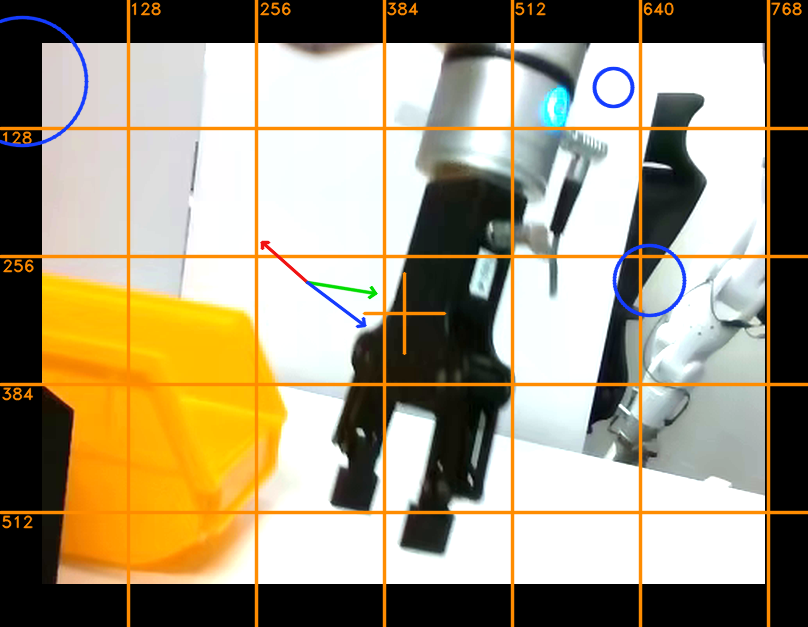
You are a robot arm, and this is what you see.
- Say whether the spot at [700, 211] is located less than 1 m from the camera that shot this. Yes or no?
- no
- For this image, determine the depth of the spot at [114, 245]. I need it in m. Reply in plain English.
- The spot at [114, 245] lies at roughly 0.780 m from the camera.
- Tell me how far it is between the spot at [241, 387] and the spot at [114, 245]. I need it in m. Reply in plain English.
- The spot at [241, 387] and the spot at [114, 245] are 0.259 m apart.
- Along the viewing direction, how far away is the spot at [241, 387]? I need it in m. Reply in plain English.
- Measured from the camera, the spot at [241, 387] is 0.586 m away.
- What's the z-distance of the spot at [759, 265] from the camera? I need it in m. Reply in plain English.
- The spot at [759, 265] has a depth from the camera of 1.869 m.
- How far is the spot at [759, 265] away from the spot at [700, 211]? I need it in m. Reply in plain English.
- Taking depth into account, the spot at [759, 265] and the spot at [700, 211] are 0.719 m apart.
